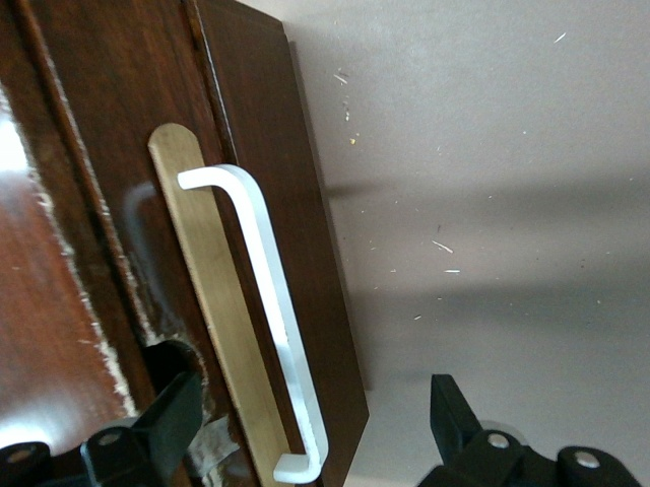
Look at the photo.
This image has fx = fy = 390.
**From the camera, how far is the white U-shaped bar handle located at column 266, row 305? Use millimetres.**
176 millimetres

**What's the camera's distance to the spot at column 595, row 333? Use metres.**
0.281 metres

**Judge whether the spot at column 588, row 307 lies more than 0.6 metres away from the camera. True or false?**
false

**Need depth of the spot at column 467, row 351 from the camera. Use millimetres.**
320 millimetres

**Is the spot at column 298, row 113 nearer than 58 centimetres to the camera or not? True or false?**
true

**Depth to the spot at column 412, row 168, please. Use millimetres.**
288 millimetres

